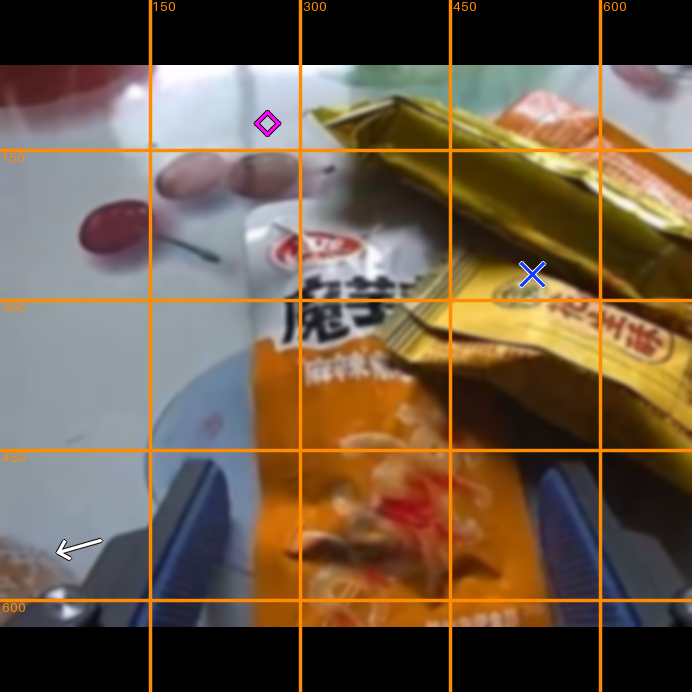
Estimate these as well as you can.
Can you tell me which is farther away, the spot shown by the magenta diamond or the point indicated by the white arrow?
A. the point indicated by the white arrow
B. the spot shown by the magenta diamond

B

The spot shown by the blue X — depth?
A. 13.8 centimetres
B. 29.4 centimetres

A

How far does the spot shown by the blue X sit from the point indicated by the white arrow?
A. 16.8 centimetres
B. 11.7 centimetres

B

